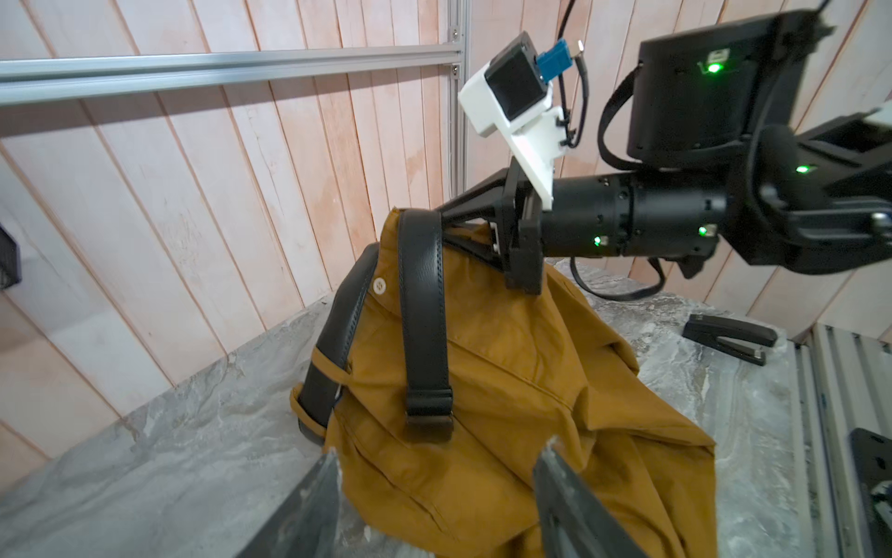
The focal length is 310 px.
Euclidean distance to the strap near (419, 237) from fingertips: 167 mm
